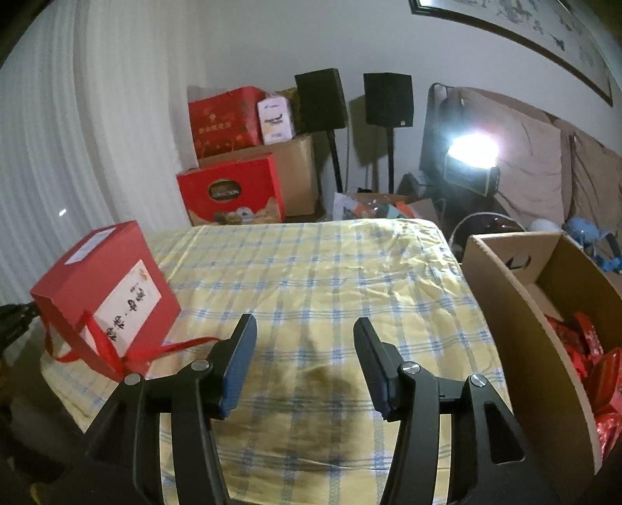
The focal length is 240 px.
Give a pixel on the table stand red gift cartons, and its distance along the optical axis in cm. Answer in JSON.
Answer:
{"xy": [233, 190], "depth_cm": 69.5}

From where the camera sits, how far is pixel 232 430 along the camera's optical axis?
137mm

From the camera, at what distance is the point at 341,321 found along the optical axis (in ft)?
0.714

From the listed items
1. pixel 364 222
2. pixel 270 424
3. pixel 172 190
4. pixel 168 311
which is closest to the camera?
pixel 270 424

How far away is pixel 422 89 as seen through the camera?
772 mm

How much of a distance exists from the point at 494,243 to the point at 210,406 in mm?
348

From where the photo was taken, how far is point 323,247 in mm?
324

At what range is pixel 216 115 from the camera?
0.633 metres

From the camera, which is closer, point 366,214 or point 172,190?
point 172,190

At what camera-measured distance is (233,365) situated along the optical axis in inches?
3.09

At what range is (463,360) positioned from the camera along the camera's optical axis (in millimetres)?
153

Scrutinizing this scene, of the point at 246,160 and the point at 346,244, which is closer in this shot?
the point at 346,244

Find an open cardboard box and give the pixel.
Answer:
[517,311]

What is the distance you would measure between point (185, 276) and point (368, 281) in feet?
0.813

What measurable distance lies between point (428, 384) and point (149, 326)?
0.242 meters

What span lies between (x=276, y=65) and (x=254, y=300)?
1.085m

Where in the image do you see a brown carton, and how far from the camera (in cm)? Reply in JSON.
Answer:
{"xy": [299, 175], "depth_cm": 74.6}

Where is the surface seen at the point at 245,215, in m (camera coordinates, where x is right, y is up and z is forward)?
(-0.190, 0.134, 0.743)

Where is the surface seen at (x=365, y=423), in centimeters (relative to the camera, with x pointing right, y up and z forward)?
(4.2, -11.5, 13.3)

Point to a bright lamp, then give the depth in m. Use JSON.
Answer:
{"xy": [472, 150], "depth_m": 0.434}

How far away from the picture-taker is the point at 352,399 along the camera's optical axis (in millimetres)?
151
